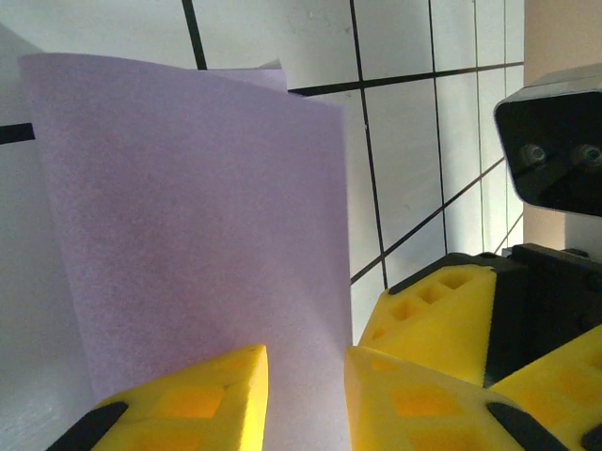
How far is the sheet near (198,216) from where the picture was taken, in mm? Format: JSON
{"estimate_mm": 127}
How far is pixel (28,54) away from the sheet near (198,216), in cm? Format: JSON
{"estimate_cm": 6.2}
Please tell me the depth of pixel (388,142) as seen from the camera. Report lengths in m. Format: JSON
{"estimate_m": 0.225}
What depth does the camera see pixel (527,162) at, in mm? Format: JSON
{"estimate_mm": 132}
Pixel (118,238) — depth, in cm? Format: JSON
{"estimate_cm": 10.7}
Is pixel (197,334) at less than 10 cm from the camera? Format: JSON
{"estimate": false}
